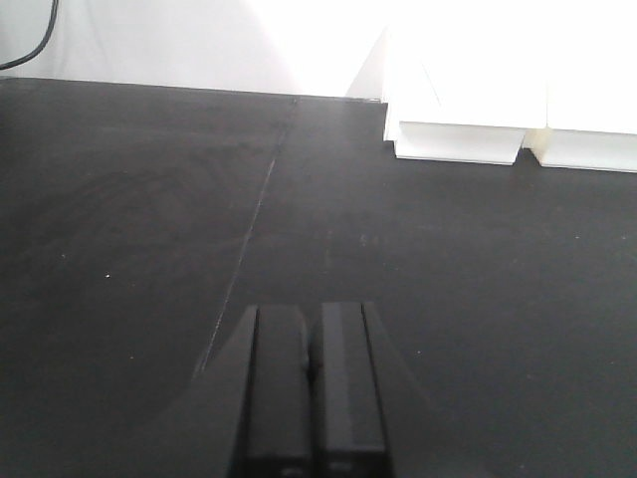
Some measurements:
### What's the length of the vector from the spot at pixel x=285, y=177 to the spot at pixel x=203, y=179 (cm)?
8.3 centimeters

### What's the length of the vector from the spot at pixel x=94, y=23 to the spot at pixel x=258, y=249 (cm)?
52.0 centimeters

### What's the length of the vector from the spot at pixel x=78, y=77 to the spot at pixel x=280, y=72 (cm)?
31.5 centimeters

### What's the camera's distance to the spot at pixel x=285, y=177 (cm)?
The spot at pixel x=285, y=177 sits about 50.9 centimeters away.

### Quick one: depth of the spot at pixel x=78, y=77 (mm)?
762 millimeters.

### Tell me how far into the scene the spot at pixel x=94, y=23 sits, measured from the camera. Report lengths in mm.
About 720 millimeters from the camera.

